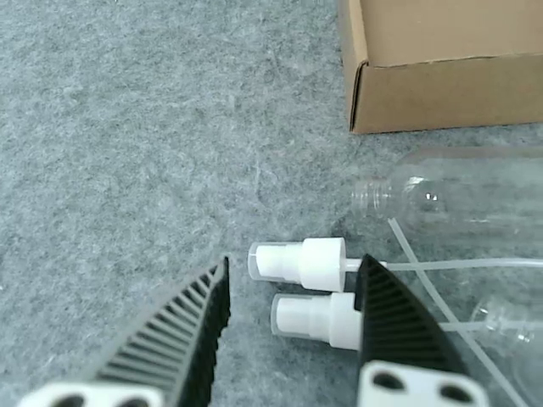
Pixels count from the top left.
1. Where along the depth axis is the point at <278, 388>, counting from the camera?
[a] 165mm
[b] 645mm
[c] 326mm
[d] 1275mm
a
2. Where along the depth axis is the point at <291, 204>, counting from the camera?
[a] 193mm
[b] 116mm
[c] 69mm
a
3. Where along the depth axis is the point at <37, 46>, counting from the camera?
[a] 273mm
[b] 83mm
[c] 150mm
a
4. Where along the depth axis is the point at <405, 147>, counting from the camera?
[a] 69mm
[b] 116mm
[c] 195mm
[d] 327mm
c
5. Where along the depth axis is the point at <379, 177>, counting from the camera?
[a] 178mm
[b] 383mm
a
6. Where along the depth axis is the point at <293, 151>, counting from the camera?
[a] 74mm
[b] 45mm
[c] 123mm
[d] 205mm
d
